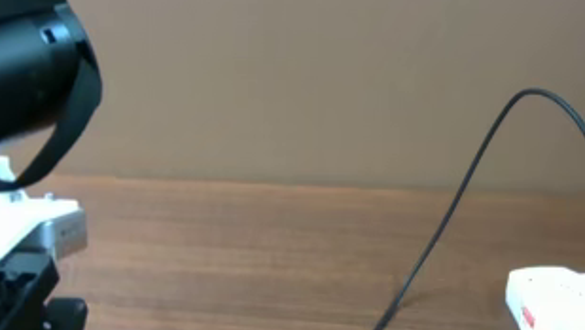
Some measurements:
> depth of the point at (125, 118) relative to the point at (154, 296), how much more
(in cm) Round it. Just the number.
20
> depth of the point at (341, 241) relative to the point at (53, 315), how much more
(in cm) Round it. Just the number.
23
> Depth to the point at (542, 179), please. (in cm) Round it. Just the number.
61
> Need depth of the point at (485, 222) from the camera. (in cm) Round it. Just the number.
56
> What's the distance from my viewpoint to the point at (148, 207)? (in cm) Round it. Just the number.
62
